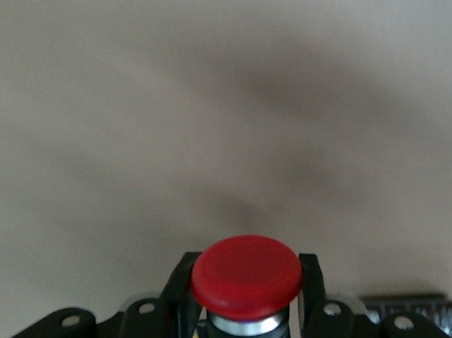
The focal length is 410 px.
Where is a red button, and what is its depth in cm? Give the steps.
Pixel: (248, 276)
Opposite edges: (192, 278), (301, 278)
Apparent span = 301 - 192 = 109 px
True span ≈ 3.5 cm
Depth = focal length × true span / apparent span = 410 × 3.5 / 109 = 13.2 cm
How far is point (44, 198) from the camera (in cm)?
28.0
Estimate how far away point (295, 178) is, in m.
0.257
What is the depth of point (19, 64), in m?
0.250
